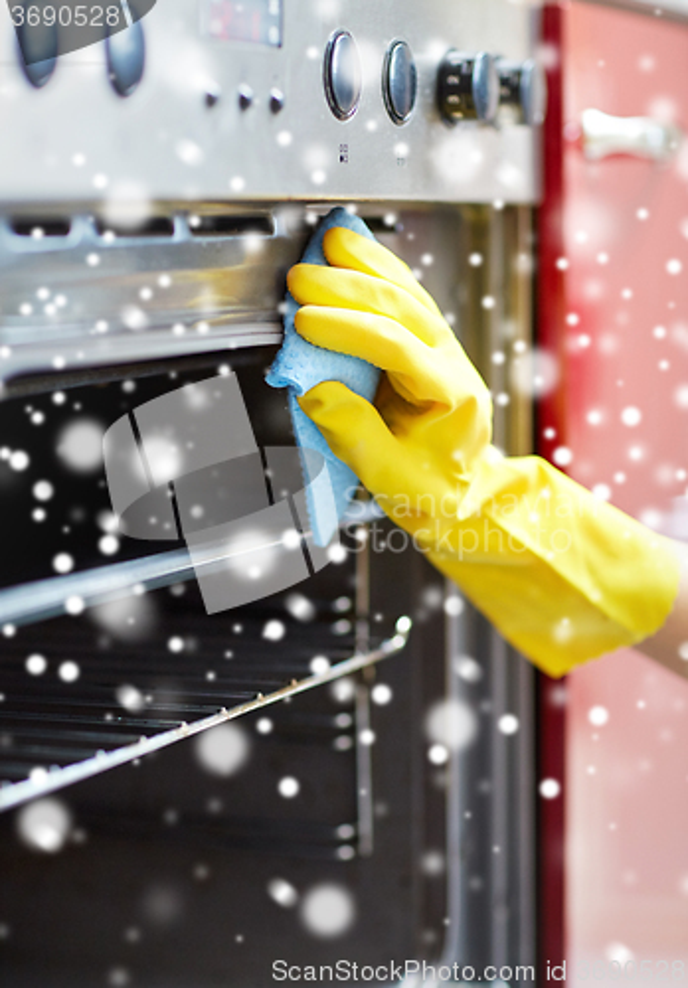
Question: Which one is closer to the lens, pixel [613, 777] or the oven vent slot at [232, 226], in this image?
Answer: oven vent slot at [232, 226]

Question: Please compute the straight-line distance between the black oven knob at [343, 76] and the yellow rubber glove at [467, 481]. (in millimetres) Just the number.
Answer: 244

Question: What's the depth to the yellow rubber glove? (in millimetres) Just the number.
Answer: 951

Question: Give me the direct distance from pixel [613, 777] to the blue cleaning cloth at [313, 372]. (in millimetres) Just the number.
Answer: 377

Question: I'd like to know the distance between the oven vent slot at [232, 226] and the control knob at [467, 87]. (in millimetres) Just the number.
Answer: 165

